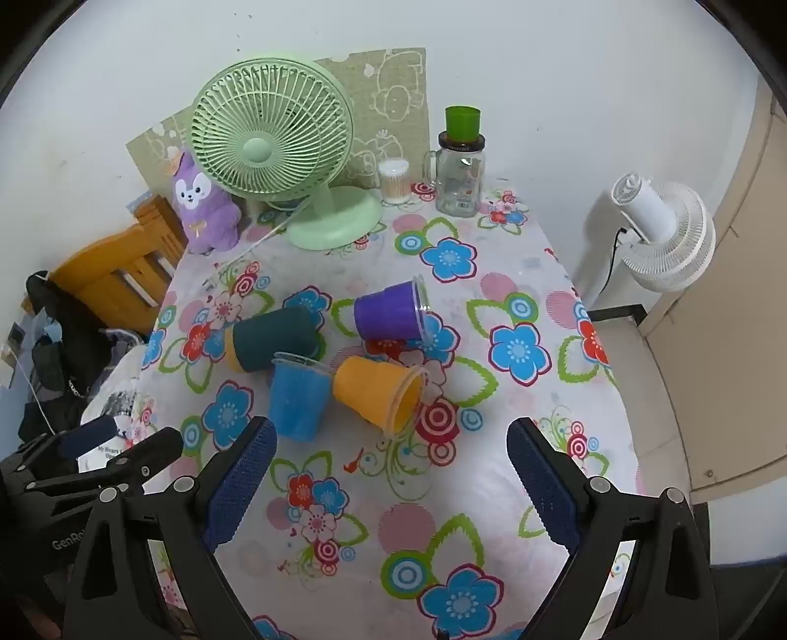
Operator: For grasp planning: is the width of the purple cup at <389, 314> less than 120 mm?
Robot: Yes
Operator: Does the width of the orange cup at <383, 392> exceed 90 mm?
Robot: No
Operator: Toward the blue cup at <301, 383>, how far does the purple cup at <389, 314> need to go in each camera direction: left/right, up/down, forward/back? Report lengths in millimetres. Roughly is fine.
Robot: 87 mm left, 71 mm down and 41 mm back
